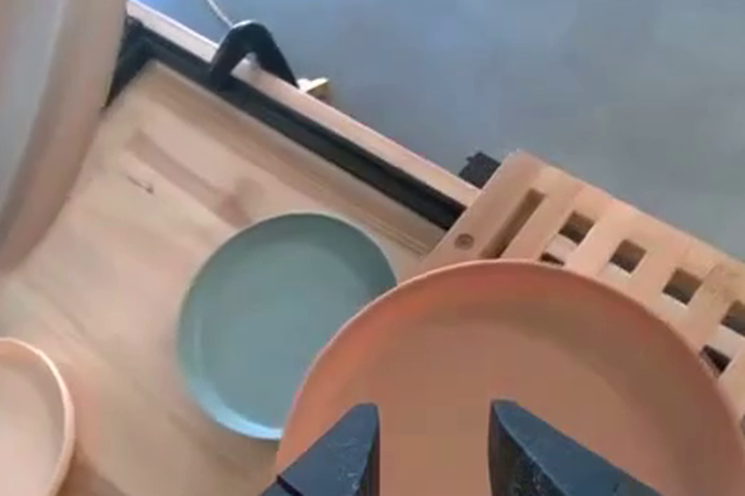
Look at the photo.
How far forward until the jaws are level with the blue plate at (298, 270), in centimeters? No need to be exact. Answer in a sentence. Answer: The approach-axis offset between the TCP and the blue plate at (298, 270) is 39 cm.
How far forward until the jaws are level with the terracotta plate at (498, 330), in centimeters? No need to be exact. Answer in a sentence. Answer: The approach-axis offset between the TCP and the terracotta plate at (498, 330) is 16 cm.
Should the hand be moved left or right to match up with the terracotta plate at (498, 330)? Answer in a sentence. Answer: To grasp the terracotta plate at (498, 330), the jaws have to slide right.
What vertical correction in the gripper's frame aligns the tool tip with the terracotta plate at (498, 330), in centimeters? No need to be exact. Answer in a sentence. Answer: The up/down offset of the terracotta plate at (498, 330) from the tool axis, in the gripper frame, is 4 cm down.
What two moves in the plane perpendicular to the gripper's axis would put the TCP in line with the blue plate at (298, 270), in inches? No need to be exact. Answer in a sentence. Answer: The sideways and vertical offset from the gripper's axis to the blue plate at (298, 270) is 3 in left and 3 in down.
